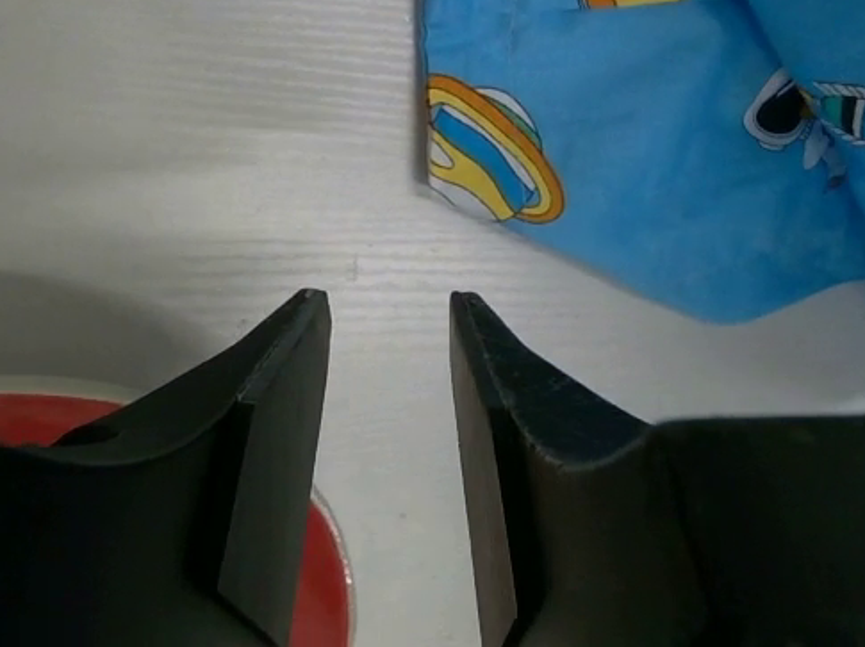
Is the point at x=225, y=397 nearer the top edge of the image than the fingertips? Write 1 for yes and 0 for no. 0
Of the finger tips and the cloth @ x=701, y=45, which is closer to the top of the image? the cloth @ x=701, y=45
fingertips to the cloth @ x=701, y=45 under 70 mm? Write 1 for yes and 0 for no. 0
